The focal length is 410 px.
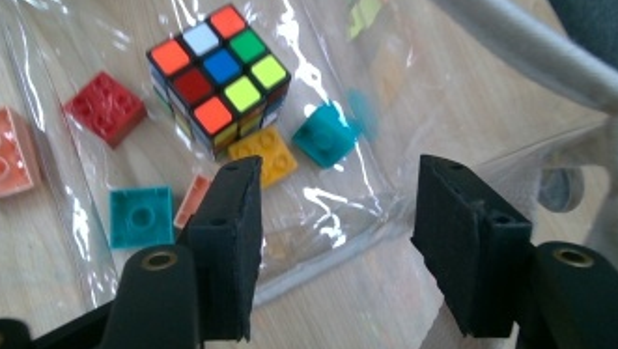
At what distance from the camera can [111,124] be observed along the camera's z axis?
0.741ft

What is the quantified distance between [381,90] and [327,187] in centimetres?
8.5

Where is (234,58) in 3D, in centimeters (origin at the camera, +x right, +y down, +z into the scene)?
(-3.9, -6.1, 21.0)

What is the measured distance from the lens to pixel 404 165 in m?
0.287

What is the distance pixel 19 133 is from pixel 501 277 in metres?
0.241

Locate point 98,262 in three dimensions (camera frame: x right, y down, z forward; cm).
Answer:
(-11.9, 4.9, 23.0)

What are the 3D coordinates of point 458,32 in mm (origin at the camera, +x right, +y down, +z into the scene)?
(120, -114, 323)

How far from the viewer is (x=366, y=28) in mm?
303

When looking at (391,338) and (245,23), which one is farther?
(391,338)

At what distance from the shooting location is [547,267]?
6.4 cm

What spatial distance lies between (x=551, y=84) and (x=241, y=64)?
0.163m

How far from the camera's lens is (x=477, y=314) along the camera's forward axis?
74 mm

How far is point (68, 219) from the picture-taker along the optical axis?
0.756 ft

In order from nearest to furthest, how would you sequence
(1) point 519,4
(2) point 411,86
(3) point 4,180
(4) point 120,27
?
1. (3) point 4,180
2. (4) point 120,27
3. (2) point 411,86
4. (1) point 519,4

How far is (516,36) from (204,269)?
0.070 m

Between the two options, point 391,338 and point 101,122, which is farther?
point 391,338

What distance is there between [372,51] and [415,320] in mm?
190

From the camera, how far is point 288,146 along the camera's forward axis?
26.9 cm

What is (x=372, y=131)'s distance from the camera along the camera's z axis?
0.286 m

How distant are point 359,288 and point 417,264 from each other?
44 millimetres

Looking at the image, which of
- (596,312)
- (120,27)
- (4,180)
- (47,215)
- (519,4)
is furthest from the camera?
(519,4)

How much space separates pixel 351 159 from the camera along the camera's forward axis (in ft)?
0.913

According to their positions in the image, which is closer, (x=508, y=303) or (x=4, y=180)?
(x=508, y=303)
